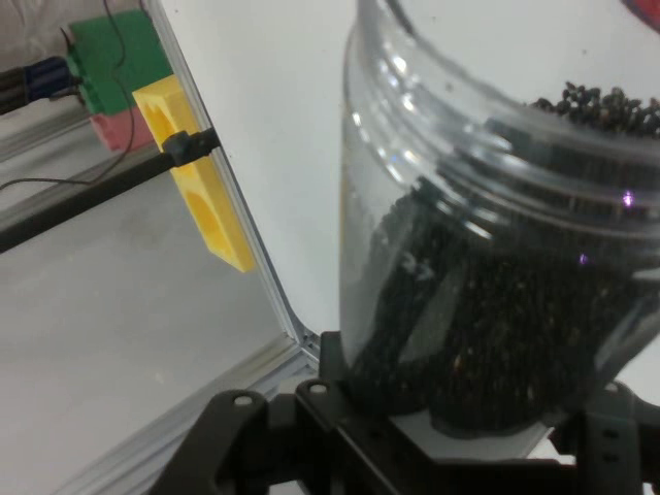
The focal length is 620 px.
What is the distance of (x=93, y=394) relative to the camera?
3.547 feet

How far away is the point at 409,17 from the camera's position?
33.1 cm

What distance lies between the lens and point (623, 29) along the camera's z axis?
0.795ft

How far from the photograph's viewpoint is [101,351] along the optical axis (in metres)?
1.17

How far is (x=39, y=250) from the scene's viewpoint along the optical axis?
1.48 metres

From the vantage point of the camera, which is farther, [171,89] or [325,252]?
[171,89]

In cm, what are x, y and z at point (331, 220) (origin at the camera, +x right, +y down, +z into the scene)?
(0.1, -2.4, 56.1)

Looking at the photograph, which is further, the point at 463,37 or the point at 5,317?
the point at 5,317

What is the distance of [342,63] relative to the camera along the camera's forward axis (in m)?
0.41

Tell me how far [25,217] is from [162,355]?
535 mm

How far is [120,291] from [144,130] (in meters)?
0.77

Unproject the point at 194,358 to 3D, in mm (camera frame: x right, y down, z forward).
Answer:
(-240, 197, 1106)

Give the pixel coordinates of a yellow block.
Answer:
(202, 175)

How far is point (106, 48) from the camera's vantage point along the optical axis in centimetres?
181.1

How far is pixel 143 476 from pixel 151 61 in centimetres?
134.5

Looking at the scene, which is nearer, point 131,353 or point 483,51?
point 483,51

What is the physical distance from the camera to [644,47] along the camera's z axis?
0.24m

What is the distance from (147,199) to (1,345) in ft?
1.69

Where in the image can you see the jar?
(486, 258)
